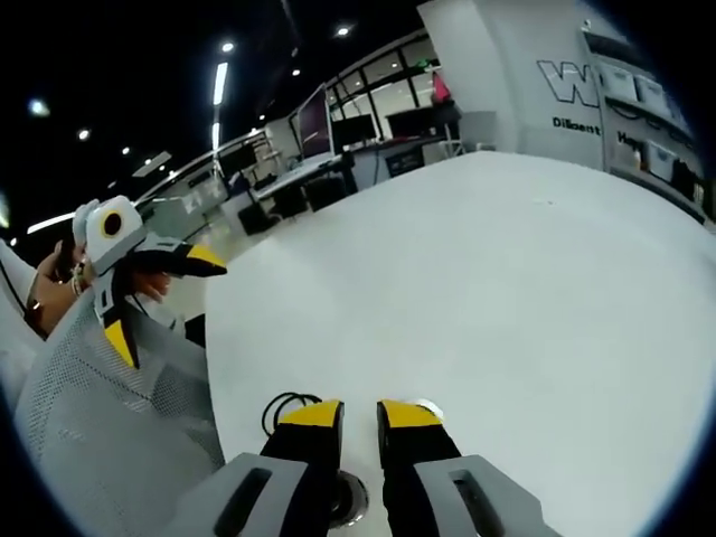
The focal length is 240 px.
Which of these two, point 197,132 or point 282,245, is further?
point 197,132

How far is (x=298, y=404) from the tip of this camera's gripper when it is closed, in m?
0.082

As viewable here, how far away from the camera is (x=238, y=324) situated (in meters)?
0.284

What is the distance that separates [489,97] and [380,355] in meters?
2.394

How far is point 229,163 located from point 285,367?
145.98 inches

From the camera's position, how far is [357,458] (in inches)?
4.95

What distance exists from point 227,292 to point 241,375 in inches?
8.57

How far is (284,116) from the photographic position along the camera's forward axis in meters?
4.179

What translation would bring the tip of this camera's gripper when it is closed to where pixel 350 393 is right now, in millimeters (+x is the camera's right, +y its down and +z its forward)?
(-12, 24, 44)

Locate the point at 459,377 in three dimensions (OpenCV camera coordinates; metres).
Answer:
(0.072, 0.070, 0.154)

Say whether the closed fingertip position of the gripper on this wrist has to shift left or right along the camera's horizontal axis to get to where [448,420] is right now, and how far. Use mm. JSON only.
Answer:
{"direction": "right", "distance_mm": 54}

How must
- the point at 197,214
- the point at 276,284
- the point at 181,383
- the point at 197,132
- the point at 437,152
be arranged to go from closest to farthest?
the point at 181,383
the point at 276,284
the point at 437,152
the point at 197,132
the point at 197,214

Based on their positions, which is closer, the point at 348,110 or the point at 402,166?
the point at 402,166

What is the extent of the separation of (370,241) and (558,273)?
270mm

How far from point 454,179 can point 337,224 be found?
12.87 inches

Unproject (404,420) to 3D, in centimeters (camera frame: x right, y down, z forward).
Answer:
(1.8, 5.6, 8.4)

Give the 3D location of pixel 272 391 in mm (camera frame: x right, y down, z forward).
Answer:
(-80, 98, 187)

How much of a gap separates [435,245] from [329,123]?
0.492 metres

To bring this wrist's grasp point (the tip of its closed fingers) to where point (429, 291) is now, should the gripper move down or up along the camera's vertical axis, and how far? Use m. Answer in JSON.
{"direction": "up", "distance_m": 0.053}

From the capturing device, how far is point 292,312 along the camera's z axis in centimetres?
27.3

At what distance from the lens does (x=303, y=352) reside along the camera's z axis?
8.51 inches

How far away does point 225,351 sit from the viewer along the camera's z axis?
246 millimetres

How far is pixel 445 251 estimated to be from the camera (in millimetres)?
287

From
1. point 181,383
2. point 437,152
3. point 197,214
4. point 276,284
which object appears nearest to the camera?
point 181,383

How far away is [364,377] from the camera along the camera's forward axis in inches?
7.02

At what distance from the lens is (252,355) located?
0.758 feet

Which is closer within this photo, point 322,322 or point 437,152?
point 322,322
